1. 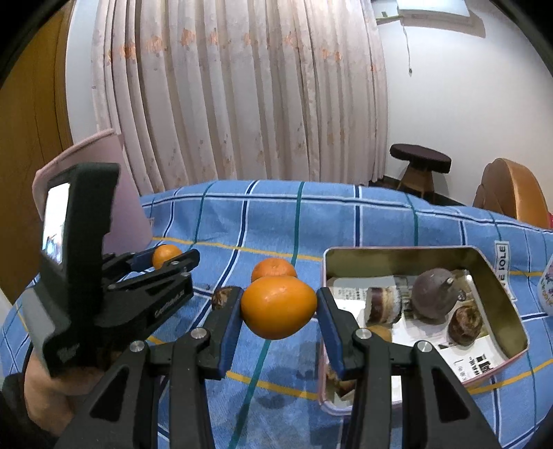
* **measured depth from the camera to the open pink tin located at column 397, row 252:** 7.6 in
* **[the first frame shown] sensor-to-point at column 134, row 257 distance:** 6.7 in
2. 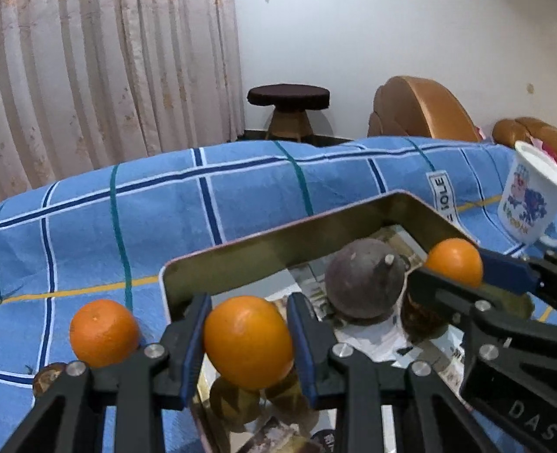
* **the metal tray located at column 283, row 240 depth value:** 6.8 in
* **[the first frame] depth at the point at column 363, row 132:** 65.3 in
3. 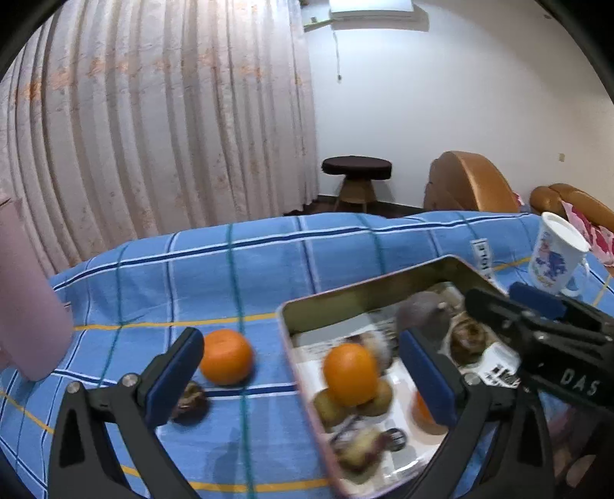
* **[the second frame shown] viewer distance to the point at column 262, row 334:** 3.6 in
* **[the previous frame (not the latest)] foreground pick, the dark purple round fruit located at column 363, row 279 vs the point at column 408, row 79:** The dark purple round fruit located at column 363, row 279
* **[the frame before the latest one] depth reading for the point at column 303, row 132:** 74.7 in
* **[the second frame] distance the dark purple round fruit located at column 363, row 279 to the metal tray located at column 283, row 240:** 2.3 in
